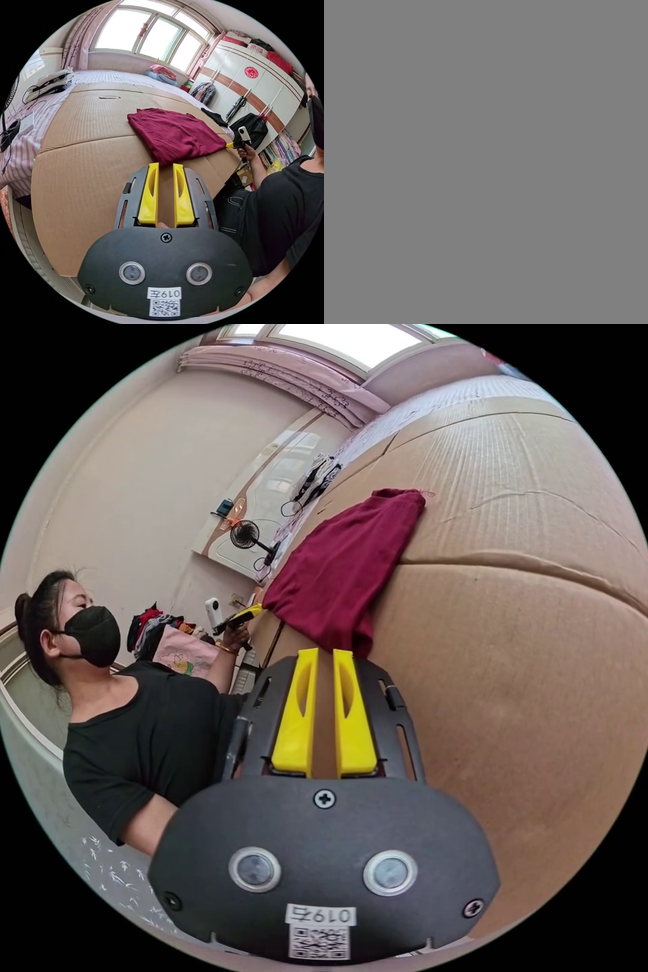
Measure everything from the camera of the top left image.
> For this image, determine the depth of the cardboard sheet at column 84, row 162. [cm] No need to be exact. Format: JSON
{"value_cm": 22}
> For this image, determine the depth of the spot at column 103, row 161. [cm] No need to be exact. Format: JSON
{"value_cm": 25}
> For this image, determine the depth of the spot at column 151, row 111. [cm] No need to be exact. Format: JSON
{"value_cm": 50}
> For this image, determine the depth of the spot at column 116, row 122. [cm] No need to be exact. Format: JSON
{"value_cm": 37}
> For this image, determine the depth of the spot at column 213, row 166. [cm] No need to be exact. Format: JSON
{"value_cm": 46}
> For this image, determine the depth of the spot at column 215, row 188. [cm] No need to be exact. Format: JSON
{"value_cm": 36}
